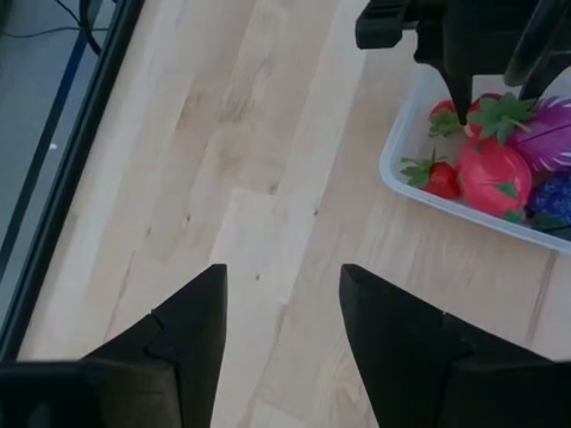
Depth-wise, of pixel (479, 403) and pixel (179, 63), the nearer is pixel (479, 403).
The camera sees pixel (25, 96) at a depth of 1.714 m.
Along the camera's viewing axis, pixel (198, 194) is 0.410 m out.
